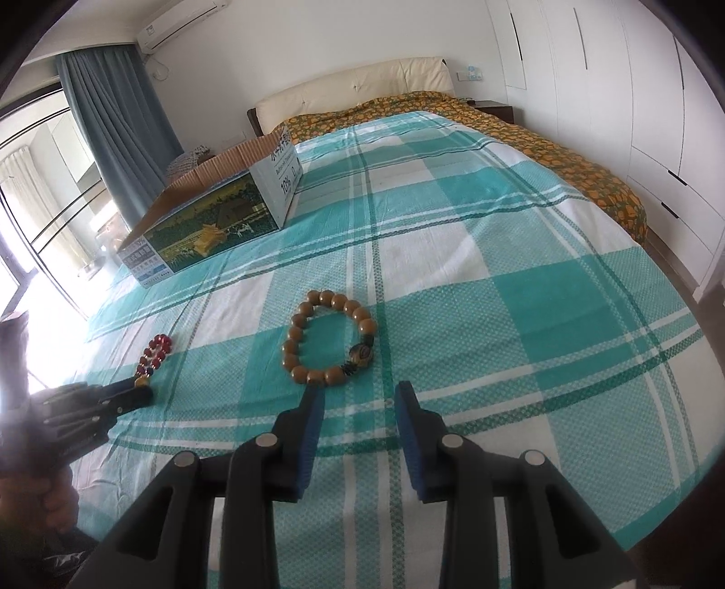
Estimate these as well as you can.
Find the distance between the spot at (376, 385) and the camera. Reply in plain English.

14.9 cm.

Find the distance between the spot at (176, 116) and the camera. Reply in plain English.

173.0 cm.

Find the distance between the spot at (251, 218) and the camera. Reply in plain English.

29.4 cm.

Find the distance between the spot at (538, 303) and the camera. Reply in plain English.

14.8 cm.

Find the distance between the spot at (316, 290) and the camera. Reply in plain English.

20.5 cm.

